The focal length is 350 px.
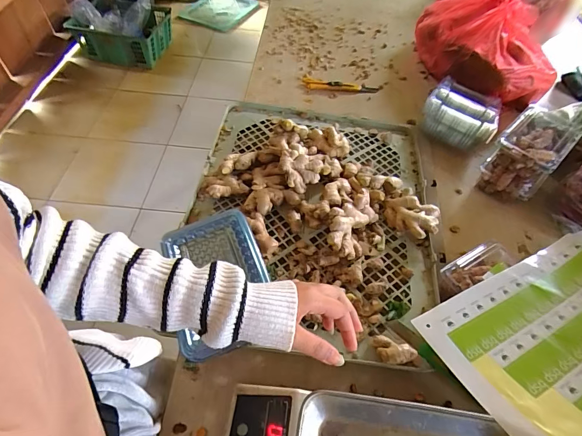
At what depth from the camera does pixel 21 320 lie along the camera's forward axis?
18.8 cm

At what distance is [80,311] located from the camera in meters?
0.315

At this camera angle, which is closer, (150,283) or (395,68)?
(150,283)

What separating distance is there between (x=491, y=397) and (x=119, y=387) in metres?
0.385

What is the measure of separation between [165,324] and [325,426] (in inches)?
7.52

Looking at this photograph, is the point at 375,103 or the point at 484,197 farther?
the point at 375,103

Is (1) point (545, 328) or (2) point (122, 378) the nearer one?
(2) point (122, 378)

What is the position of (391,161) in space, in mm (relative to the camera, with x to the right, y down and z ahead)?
(195, -109, 680)

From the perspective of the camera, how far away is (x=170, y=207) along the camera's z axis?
144.6 cm

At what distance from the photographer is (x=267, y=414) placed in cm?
39.8

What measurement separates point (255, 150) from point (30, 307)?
0.519 metres

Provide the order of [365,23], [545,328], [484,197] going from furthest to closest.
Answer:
[365,23] → [484,197] → [545,328]

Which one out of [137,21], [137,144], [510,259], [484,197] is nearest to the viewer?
[510,259]

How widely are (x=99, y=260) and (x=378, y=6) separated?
1091 millimetres

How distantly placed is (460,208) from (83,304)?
619mm

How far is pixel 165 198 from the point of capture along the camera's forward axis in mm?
1453

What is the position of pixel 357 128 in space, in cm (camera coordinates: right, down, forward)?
(13.8, -18.7, 73.3)

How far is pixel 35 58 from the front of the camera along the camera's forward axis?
5.442ft

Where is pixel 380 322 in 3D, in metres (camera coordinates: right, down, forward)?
(0.124, 0.144, 0.484)

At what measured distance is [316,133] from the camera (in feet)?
2.217

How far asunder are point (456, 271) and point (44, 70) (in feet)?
6.636

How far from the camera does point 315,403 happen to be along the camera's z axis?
358 millimetres

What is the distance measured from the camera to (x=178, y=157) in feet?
5.312
